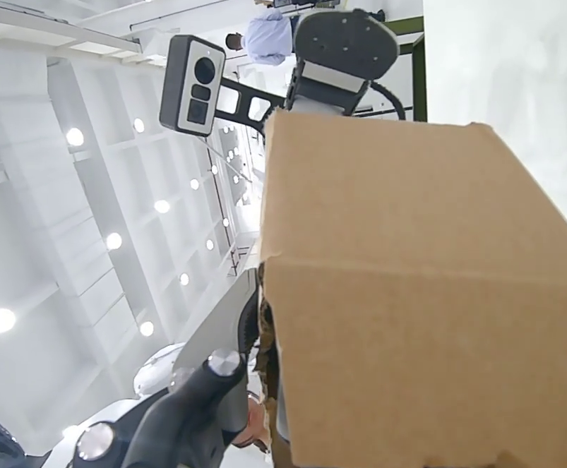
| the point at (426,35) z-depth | 0.56 meters |
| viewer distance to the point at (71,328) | 4.47 meters |
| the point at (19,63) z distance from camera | 4.10 meters |
